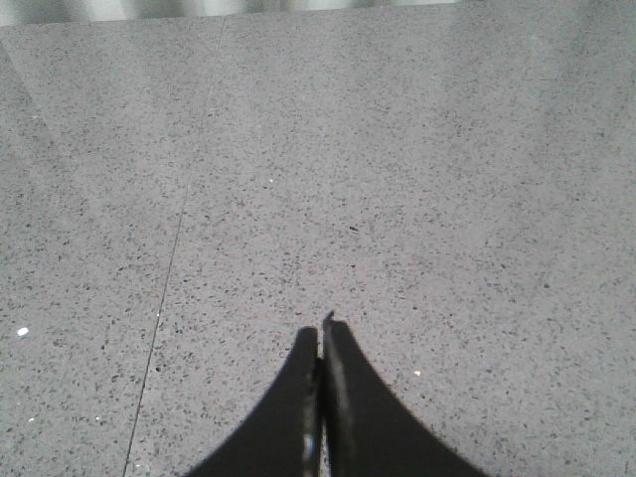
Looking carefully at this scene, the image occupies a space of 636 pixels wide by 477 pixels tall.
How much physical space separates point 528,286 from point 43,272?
309 millimetres

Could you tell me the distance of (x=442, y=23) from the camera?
55.2 cm

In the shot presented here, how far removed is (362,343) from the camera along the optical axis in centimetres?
27.9

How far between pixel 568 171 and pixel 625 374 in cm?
16.7

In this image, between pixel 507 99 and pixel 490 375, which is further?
pixel 507 99

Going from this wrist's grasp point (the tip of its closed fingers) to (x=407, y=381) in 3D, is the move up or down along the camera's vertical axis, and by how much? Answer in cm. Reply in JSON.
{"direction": "down", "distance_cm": 5.0}

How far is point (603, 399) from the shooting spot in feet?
0.829

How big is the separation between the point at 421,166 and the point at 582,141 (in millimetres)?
135

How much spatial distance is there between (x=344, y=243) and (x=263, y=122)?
0.157 metres

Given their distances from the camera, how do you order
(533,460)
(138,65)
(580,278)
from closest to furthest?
(533,460), (580,278), (138,65)

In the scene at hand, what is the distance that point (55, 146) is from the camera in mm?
416

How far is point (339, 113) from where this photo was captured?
1.432 ft

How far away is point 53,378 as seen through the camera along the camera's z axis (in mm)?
271

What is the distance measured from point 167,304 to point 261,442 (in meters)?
0.247

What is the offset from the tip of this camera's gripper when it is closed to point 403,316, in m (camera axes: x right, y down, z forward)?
(0.050, 0.021, 0.174)

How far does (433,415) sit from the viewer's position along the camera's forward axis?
0.250 m

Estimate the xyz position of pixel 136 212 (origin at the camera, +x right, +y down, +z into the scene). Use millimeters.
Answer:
(-130, -11, 358)

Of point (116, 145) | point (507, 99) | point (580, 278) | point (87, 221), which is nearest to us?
point (580, 278)

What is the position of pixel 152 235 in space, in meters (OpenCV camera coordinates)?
(-0.113, 0.006, 0.341)

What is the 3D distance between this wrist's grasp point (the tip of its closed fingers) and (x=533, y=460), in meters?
0.174

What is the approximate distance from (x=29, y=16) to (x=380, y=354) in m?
0.590

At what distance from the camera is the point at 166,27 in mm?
565

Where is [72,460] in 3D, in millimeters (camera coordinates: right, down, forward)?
(-118, 114, 240)

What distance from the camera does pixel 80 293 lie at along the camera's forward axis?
309 mm

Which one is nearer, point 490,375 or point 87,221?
point 490,375

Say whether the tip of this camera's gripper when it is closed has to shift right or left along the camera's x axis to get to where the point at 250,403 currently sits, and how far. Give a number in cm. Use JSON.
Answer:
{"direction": "left", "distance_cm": 3.6}

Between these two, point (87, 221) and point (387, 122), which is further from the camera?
point (387, 122)
